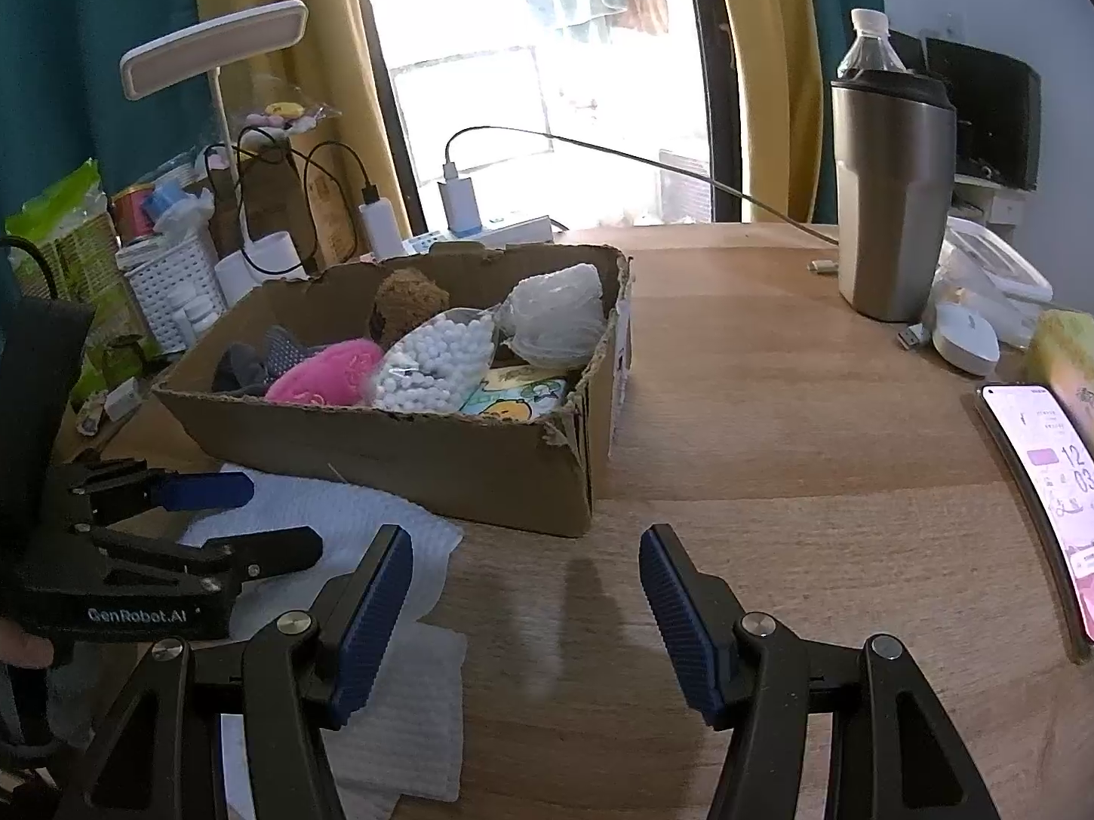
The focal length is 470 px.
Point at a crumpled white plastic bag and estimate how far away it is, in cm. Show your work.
Location: (555, 313)
Edge pixels: (542, 274), (568, 371)
Size in pixels = sqrt((568 - 542)^2 + (371 - 274)^2) = 100 px
Actual size ≈ 4.0 cm
Distance from the camera = focal length * actual size / size in pixels = 470 * 4.0 / 100 = 18.8 cm
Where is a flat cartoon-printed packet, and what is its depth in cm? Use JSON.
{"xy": [517, 396], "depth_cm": 19.6}
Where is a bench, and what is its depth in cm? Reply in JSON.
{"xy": [797, 460], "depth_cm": 17.9}
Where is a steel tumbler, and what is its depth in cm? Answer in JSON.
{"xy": [895, 196], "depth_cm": 18.7}
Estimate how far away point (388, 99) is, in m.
0.627
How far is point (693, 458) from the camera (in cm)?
19.3
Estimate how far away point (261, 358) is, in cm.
24.9
